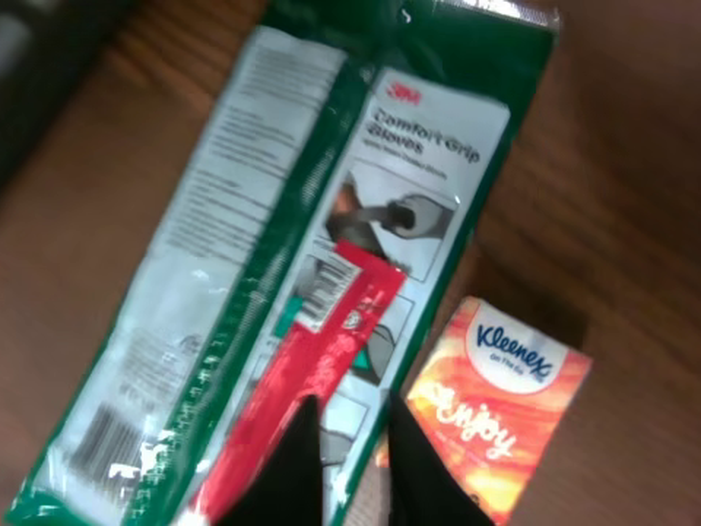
<question>Need depth of the spot at pixel <145, 387> from the camera. Answer in a sentence.</question>
<answer>That's 21.0 centimetres.</answer>
<question>What is the depth separation between the spot at pixel <473, 225> and the spot at pixel <73, 91>, the farther of the two? Tell me briefly.</question>
<answer>4.3 centimetres farther.</answer>
<question>Give me the depth of the spot at pixel <110, 104>. Tell me briefly.</question>
<answer>Depth: 25.0 centimetres.</answer>
<question>Checking: how far is the spot at pixel <273, 275> from my camera right now? Tell me briefly.</question>
<answer>Somewhere near 20.9 centimetres.</answer>
<question>How far is the spot at pixel <564, 247> from me, looking through this camera? Tell me briefly.</question>
<answer>About 20.5 centimetres.</answer>
